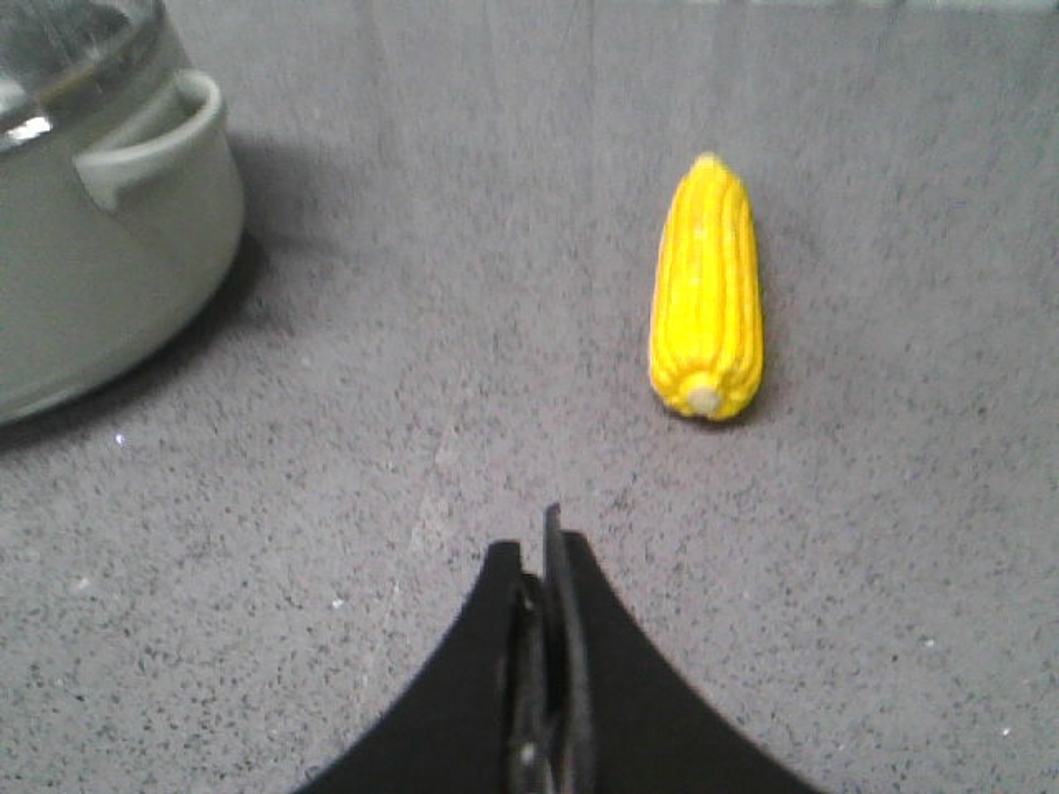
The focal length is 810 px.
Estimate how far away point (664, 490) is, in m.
0.35
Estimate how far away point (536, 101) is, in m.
0.56
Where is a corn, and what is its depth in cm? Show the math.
Location: (707, 346)
Edges: (656, 286), (757, 286)
Size in the image = 757 - 656 = 101 px
Actual size ≈ 4.5 cm
Depth = focal length × actual size / size in the image = 810 × 4.5 / 101 = 36.1 cm
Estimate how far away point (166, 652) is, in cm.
30.9
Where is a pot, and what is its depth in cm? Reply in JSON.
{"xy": [119, 181], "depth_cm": 32.0}
